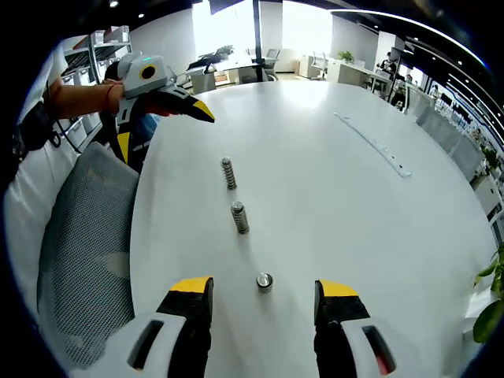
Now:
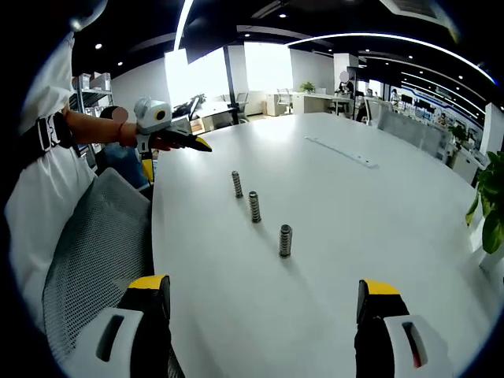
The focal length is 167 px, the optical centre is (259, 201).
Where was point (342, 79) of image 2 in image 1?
[386, 57]
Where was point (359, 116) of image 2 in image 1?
[394, 100]
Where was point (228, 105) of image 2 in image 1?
[253, 61]
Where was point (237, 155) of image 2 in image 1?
[247, 123]
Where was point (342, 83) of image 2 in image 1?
[385, 61]
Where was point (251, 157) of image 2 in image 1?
[263, 129]
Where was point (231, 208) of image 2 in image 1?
[222, 199]
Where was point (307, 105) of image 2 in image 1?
[342, 74]
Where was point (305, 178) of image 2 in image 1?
[322, 174]
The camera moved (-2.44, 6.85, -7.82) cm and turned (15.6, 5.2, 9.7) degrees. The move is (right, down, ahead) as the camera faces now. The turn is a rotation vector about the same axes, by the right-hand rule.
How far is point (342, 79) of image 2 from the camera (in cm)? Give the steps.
Match in image 1: (386, 57)
Lens distortion: too large to triangulate
Estimated depth ≈ 317.9 cm
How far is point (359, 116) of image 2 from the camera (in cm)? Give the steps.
Match in image 1: (394, 100)
Lens distortion: too large to triangulate
Estimated depth ≈ 344.0 cm
